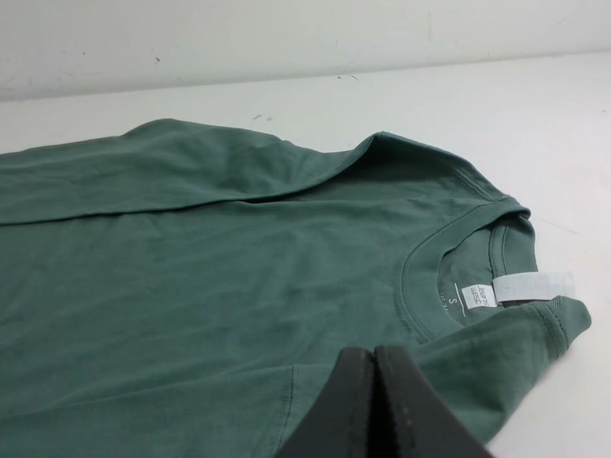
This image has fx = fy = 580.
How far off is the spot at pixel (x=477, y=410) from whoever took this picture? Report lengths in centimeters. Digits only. 27.7
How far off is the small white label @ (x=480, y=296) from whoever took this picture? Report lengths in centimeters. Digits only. 34.8
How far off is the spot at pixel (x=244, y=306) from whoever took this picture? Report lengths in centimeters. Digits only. 37.1
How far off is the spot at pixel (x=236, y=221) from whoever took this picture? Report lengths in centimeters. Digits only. 45.8
